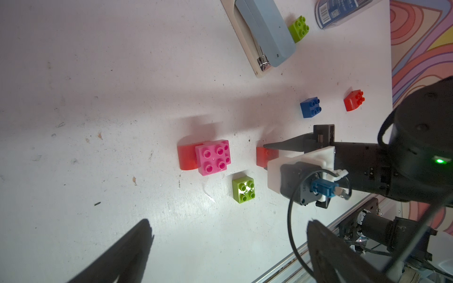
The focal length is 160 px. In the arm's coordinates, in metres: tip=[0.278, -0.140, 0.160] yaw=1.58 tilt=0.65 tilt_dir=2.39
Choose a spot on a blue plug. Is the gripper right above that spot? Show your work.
Blue plug: at (322, 190)
Going straight down, the gripper lands at: (178, 176)
Gap right in the image ≈ 0.107 m
Gap up in the image ≈ 0.004 m
Image right, in the arm's axes = (cos(yaw), sin(yaw)) = (cos(1.58), sin(1.58)) = (-0.009, 1.000)
Image up, in the arm's axes = (-sin(yaw), cos(yaw)) = (-1.000, -0.009)
Move = gap right * image right + gap up * image up = 0.107 * (-0.009, 1.000) + 0.004 * (-1.000, -0.009) = (-0.005, 0.107) m
Goal = tip + move = (0.278, -0.140) + (-0.005, 0.107) = (0.273, -0.033) m
Length of the move = sqrt((-0.005)^2 + 0.107^2) = 0.107 m
Lined up (within 0.02 m)? 0.107 >= 0.02, so no
